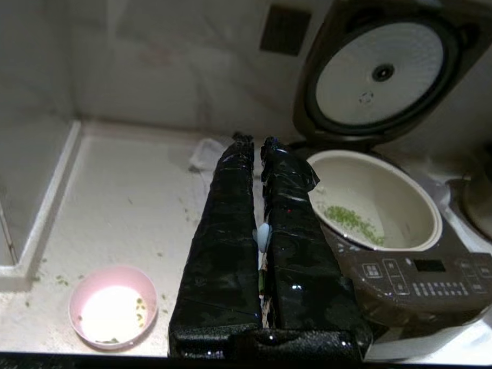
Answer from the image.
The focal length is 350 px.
Input: Would you mind estimating how wide the bowl at (112,305) is? (in cm)
Output: 11.8 cm
Input: depth of the bowl at (112,305)
(in cm)
Output: 52.6 cm
